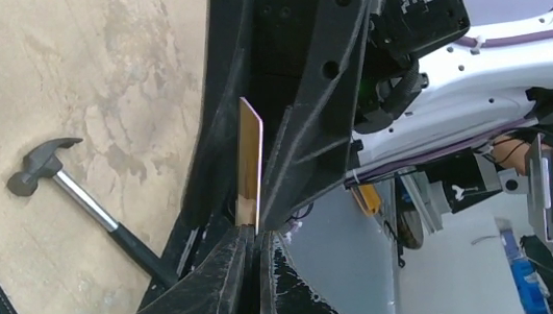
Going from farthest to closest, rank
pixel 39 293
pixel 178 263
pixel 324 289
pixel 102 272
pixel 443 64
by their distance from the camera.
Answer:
pixel 324 289 > pixel 178 263 > pixel 443 64 > pixel 102 272 > pixel 39 293

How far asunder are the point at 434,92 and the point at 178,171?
0.866 ft

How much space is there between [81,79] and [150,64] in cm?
10.8

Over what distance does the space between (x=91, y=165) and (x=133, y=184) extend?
47mm

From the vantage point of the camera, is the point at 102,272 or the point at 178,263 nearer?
the point at 102,272

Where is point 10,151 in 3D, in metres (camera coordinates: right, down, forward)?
(-0.185, -0.004, 0.311)

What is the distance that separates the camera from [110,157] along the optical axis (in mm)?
393

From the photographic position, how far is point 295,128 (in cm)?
19.4

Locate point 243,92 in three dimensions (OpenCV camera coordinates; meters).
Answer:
(-0.016, -0.031, 0.218)

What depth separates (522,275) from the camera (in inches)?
112.27

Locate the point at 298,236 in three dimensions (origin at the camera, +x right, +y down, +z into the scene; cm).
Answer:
(3.2, 11.5, 65.1)

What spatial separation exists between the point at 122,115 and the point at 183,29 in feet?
0.654

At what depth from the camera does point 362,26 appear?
20.9 cm

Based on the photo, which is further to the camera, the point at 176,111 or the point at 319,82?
the point at 176,111

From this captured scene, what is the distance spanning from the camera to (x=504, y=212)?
3.148 m

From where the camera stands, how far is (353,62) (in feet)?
0.693

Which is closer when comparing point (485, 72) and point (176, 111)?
point (485, 72)

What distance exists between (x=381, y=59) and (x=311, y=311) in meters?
0.251

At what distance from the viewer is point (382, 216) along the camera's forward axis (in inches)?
43.54

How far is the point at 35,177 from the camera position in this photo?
12.11 inches

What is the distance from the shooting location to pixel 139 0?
1.673ft

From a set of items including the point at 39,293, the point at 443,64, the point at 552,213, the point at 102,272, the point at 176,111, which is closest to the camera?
the point at 39,293

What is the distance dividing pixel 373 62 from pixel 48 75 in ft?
0.841
